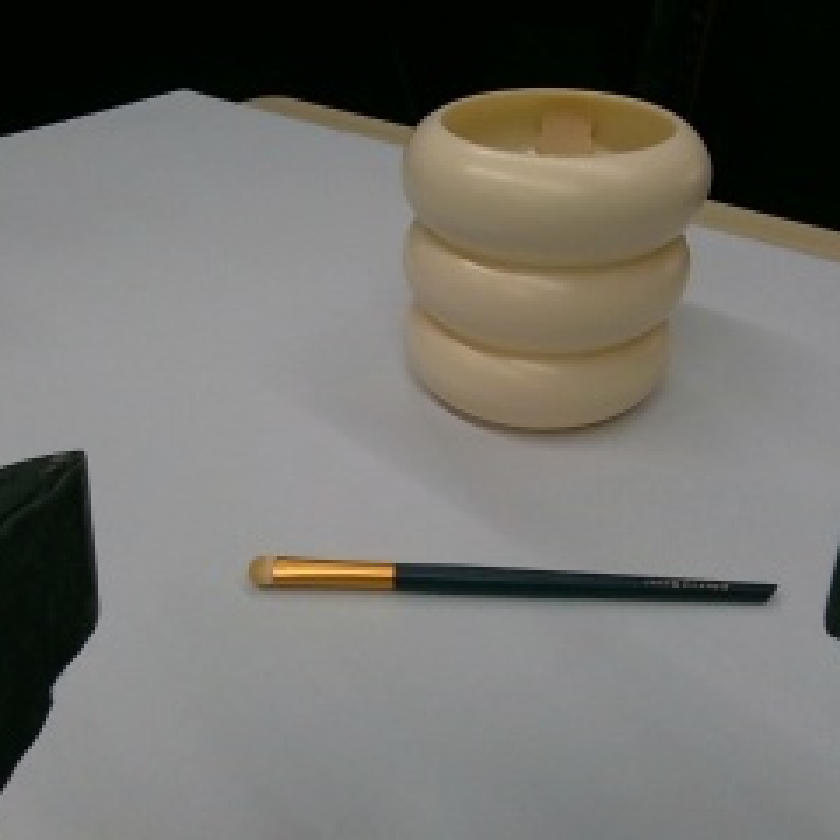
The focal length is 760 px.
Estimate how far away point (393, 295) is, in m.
0.364
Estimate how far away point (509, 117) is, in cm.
29.2
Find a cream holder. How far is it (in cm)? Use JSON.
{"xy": [558, 173], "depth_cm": 22.7}
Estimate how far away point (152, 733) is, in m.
0.189
